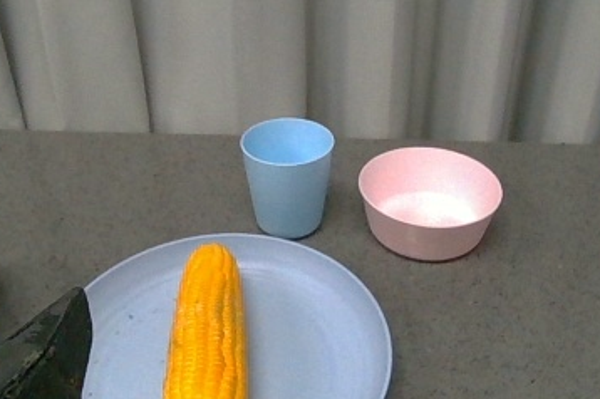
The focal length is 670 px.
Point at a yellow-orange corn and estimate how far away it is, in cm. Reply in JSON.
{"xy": [205, 346], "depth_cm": 40.1}
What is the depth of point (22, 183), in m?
0.653
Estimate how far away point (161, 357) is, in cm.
45.3
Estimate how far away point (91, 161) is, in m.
0.685
